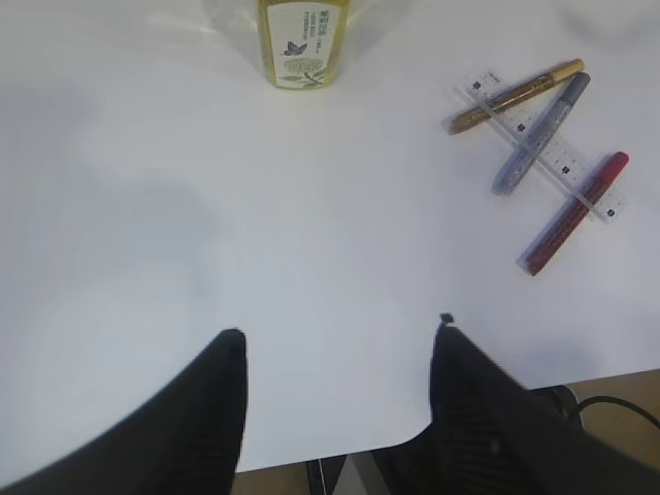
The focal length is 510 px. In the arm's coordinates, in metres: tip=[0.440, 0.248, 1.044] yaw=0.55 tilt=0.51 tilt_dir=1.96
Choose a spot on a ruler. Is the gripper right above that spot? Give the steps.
Ruler: at (567, 165)
Spot straight below the gripper: (302, 317)
Error right in the picture ≈ 0.223 m
Error up in the picture ≈ 0.128 m
Picture right, in the arm's axes = (cos(yaw), sin(yaw)) = (cos(0.55), sin(0.55)) = (0.853, 0.523)
Picture up, in the arm's axes = (-sin(yaw), cos(yaw)) = (-0.523, 0.853)
Move = error right × picture right + error up × picture up = 0.223 × (0.853, 0.523) + 0.128 × (-0.523, 0.853) = (0.123, 0.226) m
New position = tip + move = (0.440, 0.248) + (0.123, 0.226) = (0.563, 0.474) m
Distance to move = √(0.123² + 0.226²) = 0.257 m
Lined up (within 0.02 m)? 0.257 ≥ 0.02, so no
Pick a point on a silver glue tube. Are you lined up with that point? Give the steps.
Silver glue tube: at (521, 162)
Spot straight below the gripper: (302, 317)
Error right in the picture ≈ 0.179 m
Error up in the picture ≈ 0.128 m
Picture right, in the arm's axes = (cos(yaw), sin(yaw)) = (cos(0.55), sin(0.55)) = (0.853, 0.523)
Picture up, in the arm's axes = (-sin(yaw), cos(yaw)) = (-0.523, 0.853)
Move = error right × picture right + error up × picture up = 0.179 × (0.853, 0.523) + 0.128 × (-0.523, 0.853) = (0.086, 0.203) m
New position = tip + move = (0.440, 0.248) + (0.086, 0.203) = (0.526, 0.451) m
Distance to move = √(0.086² + 0.203²) = 0.220 m
Lined up (within 0.02 m)? 0.220 ≥ 0.02, so no
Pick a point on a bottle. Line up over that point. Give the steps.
Bottle: at (301, 33)
Spot straight below the gripper: (302, 317)
Error right in the picture ≈ -0.006 m
Error up in the picture ≈ 0.184 m
Picture right, in the arm's axes = (cos(yaw), sin(yaw)) = (cos(0.55), sin(0.55)) = (0.853, 0.523)
Picture up, in the arm's axes = (-sin(yaw), cos(yaw)) = (-0.523, 0.853)
Move = error right × picture right + error up × picture up = -0.006 × (0.853, 0.523) + 0.184 × (-0.523, 0.853) = (-0.101, 0.154) m
New position = tip + move = (0.440, 0.248) + (-0.101, 0.154) = (0.339, 0.402) m
Distance to move = √((-0.101)² + 0.154²) = 0.184 m
Lined up already (within 0.02 m)? 0.184 ≥ 0.02, so no
